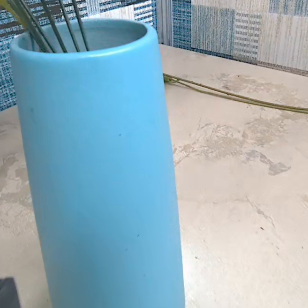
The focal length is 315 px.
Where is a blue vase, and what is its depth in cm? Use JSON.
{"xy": [104, 194], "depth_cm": 15.4}
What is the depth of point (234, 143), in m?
0.46
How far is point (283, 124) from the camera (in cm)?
50.5
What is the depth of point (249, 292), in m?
0.27
